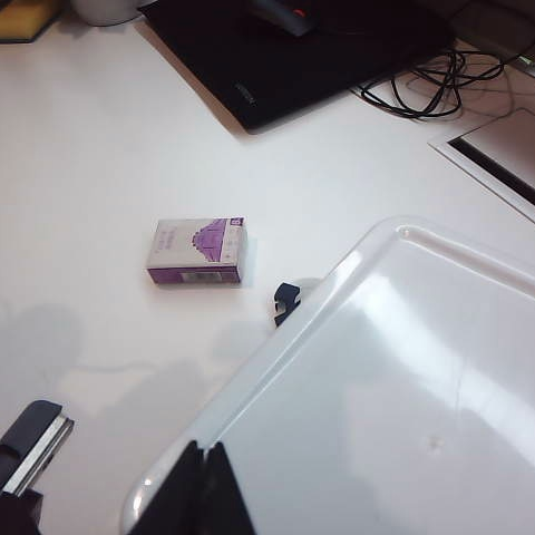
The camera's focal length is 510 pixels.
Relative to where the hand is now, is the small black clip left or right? right
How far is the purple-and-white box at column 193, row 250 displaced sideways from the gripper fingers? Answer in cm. 4.6 left
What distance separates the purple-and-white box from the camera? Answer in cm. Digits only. 40.5
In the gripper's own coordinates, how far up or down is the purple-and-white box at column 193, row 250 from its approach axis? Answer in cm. 11.9 down
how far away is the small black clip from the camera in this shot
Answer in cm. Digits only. 37.6
